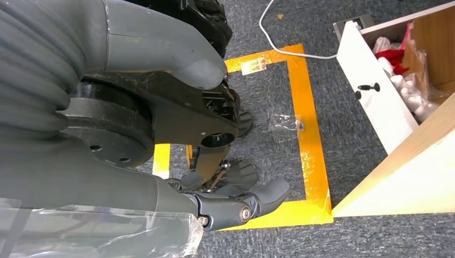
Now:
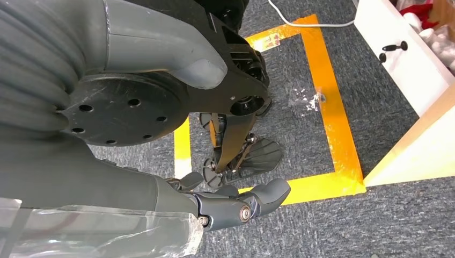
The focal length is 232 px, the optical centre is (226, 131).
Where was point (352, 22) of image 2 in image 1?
[335, 56]
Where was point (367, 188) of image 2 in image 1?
[334, 218]
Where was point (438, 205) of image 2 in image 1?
[397, 241]
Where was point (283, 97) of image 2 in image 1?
[264, 120]
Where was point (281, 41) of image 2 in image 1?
[267, 66]
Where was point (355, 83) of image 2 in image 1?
[332, 114]
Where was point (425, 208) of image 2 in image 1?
[386, 243]
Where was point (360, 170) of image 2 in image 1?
[330, 200]
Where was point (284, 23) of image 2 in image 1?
[271, 48]
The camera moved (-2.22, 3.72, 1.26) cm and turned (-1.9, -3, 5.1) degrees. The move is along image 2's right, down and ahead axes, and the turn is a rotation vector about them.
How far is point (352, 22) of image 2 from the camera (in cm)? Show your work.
In image 1: (335, 56)
Lens distortion: small
Without the rotation = (335, 56) rotated by (1.9, 3, -5.1) degrees = (344, 35)
Disparity in y = 35 − 22 = 13 px
Pixels from centre = 35 − 131 = -96 px
Depth = (focal length × move down − pixels from centre × move ahead) / disparity = (232 × 3.72 − (-96) × 1.26) / 13 = (863.04 − (-120.96)) / 13 = 984 / 13 = 75.7 cm
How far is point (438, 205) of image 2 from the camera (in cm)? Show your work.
In image 1: (397, 241)
Lens distortion: small
Without the rotation = (397, 241) rotated by (1.9, 3, -5.1) degrees = (423, 220)
Disparity in x = 423 − 438 = -15 px
Pixels from centre = 423 − 226 = 197 px
Depth = (focal length × move right − pixels from centre × move ahead) / disparity = (232 × (-2.22) − 197 × 1.26) / (-15) = (-515.04 − 248.22) / (-15) = -763.26 / (-15) = 50.9 cm
